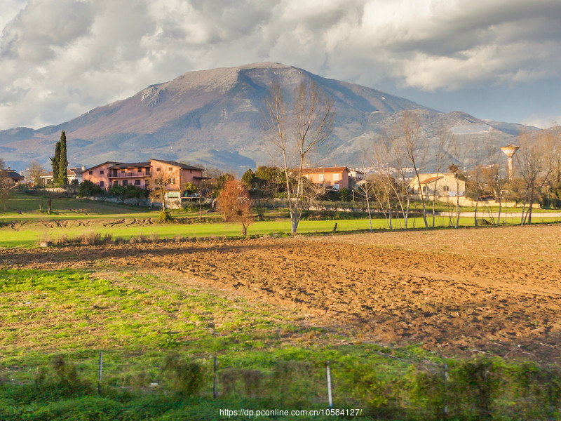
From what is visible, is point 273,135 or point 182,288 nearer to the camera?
point 182,288

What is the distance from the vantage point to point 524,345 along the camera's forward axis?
28.0 ft

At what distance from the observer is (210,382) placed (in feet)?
19.3

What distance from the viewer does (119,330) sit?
995 centimetres

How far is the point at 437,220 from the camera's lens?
229 feet

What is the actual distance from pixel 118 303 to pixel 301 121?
3083 cm

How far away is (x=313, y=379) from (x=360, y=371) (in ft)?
3.16

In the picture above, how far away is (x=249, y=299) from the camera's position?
13.4m

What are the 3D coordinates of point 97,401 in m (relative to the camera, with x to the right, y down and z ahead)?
(-2.31, 2.41, 5.45)

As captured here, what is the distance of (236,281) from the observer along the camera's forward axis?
16969 mm

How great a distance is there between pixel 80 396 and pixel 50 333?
4.80m

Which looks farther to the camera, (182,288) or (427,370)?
(182,288)

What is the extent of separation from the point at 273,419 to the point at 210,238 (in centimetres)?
3179

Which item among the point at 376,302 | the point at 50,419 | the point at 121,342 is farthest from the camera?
the point at 376,302

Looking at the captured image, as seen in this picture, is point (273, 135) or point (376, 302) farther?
point (273, 135)

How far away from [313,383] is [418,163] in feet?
152

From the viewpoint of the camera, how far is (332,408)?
16.7ft

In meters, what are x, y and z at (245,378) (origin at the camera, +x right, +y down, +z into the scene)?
(-0.45, 2.17, 5.56)

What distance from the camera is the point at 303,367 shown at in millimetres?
6499

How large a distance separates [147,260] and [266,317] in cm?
1398

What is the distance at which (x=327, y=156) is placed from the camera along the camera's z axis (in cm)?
4240

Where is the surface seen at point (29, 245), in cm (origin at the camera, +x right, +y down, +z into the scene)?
(-1822, 252, 3142)

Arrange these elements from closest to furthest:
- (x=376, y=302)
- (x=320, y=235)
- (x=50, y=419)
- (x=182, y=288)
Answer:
(x=50, y=419) → (x=376, y=302) → (x=182, y=288) → (x=320, y=235)
